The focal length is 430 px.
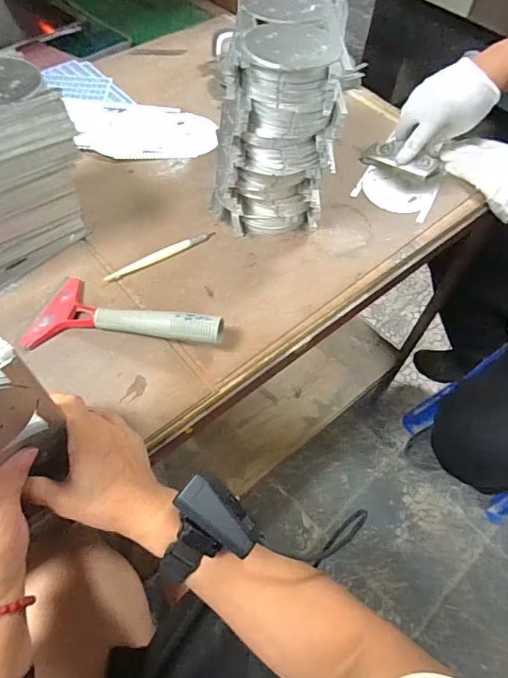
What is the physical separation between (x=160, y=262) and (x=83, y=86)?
0.39 meters

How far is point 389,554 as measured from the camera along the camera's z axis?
1.05m

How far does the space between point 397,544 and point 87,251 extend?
0.99 metres

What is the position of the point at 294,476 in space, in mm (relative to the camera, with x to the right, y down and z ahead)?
(108, 373, 1142)

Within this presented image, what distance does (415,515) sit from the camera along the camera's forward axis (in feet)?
3.61

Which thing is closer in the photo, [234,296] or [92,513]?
[92,513]

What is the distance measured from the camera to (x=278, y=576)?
33.8cm

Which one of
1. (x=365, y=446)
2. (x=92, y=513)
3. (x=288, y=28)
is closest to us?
(x=92, y=513)

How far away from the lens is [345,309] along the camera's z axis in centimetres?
52.0

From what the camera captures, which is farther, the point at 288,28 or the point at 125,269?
the point at 125,269

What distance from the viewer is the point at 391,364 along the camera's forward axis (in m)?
1.05

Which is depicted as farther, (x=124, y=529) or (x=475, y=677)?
(x=475, y=677)

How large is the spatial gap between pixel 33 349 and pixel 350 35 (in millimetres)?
2640

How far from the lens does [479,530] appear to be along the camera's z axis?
108.0cm

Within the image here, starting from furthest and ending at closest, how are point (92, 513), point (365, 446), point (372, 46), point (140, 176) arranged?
point (372, 46) > point (365, 446) > point (140, 176) > point (92, 513)

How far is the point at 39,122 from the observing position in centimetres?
42.4

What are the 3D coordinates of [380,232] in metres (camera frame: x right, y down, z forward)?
(0.166, -0.139, 0.576)

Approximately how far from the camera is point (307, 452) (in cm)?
117.4

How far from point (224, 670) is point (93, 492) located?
0.25 meters

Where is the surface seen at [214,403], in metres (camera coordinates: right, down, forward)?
(-0.041, 0.068, 0.443)

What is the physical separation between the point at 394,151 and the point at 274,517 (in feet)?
2.88

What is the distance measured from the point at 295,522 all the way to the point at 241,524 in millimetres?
849

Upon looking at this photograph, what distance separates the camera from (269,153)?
481mm
